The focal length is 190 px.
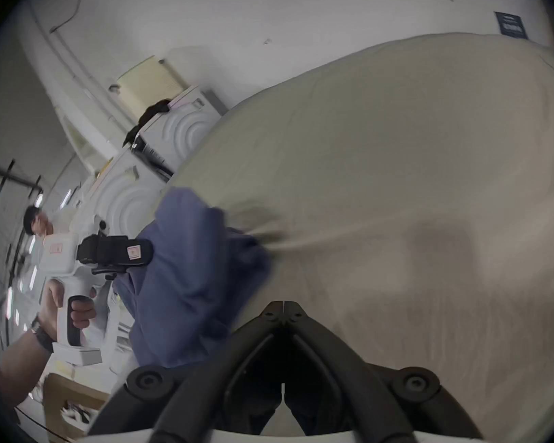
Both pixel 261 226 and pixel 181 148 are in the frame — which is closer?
pixel 261 226

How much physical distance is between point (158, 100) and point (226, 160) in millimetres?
1276

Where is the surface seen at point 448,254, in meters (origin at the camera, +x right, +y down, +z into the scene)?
(0.104, 0.021, 0.086)

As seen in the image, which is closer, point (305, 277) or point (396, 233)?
point (396, 233)

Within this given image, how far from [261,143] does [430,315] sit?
356 mm

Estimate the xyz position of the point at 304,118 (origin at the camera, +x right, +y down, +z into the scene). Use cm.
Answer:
(4.7, -18.3, 31.2)

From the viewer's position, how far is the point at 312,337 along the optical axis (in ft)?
0.221

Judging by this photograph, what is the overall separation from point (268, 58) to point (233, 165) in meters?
0.969

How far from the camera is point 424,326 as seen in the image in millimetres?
74

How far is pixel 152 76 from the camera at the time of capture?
39.13 inches

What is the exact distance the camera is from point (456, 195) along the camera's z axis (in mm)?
99

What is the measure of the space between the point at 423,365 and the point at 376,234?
0.301 ft

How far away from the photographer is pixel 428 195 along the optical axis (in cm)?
11.4

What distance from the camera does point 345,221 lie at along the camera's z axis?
0.147 meters

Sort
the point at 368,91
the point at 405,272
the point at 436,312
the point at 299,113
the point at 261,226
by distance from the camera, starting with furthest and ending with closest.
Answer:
the point at 299,113 → the point at 368,91 → the point at 261,226 → the point at 405,272 → the point at 436,312

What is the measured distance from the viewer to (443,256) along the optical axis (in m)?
0.088

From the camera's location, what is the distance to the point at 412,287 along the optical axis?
3.56 inches

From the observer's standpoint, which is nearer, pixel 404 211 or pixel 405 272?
pixel 405 272

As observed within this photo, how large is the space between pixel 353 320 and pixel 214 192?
31.1 cm

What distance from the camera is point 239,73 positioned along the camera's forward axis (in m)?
1.018

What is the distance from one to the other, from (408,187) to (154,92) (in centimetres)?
166.0

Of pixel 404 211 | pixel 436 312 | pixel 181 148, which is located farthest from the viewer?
pixel 181 148

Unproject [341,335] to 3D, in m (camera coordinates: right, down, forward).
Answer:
(0.038, 0.069, 0.100)
